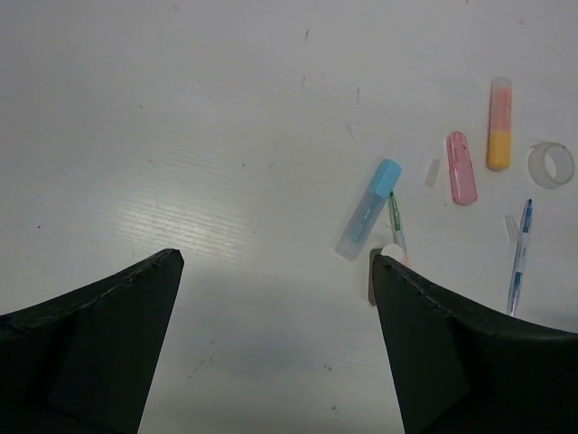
the surface at (308,281) or the surface at (100,391) nearer to camera
Answer:
The closer one is the surface at (100,391).
the surface at (360,329) further from lens than the surface at (87,385)
Answer:
yes
What's the depth of the surface at (510,277) in this frame, in centimeters?
Answer:
41.1 centimeters.
What is the distance between the camera and the surface at (61,301), in centimeters?
Answer:
9.0 centimeters or so.
How far does the surface at (386,413) lie from the point of view of this shot, in centimeters?
Answer:
Depth: 36.3 centimeters.
From the surface at (360,329), how far is the surface at (100,391), in centimeters?
Answer:
Around 31.1 centimeters.
